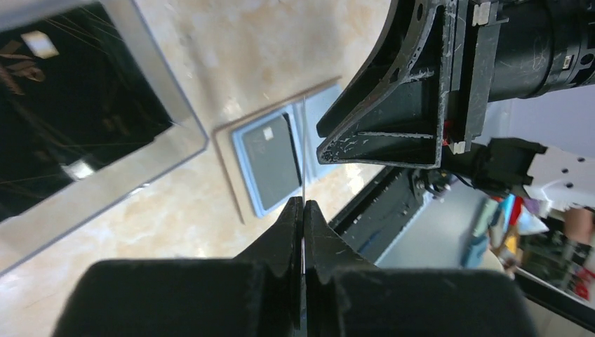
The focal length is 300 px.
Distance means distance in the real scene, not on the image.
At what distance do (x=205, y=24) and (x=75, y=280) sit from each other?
21.0cm

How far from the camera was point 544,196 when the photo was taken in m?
0.40

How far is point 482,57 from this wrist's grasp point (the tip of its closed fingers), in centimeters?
11.8

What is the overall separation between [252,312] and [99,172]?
22.1 centimetres

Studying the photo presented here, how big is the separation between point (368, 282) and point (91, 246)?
0.819 ft

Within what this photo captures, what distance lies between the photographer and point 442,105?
6.66 inches

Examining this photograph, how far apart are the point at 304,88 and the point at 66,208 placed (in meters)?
0.22

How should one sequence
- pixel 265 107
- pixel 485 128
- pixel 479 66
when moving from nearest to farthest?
pixel 479 66, pixel 265 107, pixel 485 128

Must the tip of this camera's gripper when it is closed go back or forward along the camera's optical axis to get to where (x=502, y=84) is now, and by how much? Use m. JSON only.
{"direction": "forward", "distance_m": 0.020}

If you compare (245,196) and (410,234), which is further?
(410,234)

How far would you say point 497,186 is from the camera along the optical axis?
0.44 meters

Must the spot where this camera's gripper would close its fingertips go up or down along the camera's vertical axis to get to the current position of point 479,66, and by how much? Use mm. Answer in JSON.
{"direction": "up", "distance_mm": 72}

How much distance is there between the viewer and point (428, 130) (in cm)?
18.7

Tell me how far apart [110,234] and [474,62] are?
0.862 feet

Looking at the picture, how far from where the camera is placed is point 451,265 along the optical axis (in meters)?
0.78

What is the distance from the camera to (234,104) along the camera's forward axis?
0.848 feet

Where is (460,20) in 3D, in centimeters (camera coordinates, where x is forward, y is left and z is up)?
(14.1, -7.4, 7.0)

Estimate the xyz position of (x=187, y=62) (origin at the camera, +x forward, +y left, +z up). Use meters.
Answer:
(0.224, 0.085, 0.078)

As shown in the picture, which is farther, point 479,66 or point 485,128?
point 485,128

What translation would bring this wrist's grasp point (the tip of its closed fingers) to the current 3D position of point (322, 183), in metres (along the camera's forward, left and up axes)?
(0.216, -0.024, 0.001)

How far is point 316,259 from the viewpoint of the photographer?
0.08 meters

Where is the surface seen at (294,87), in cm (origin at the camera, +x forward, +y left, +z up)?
(29.4, 0.8, 7.9)

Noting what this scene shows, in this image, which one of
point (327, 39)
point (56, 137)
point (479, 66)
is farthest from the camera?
point (327, 39)

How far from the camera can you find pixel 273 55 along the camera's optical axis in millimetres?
268

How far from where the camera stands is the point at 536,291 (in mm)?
3612

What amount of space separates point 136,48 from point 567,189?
1.635 feet

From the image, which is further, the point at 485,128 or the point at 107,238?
the point at 485,128
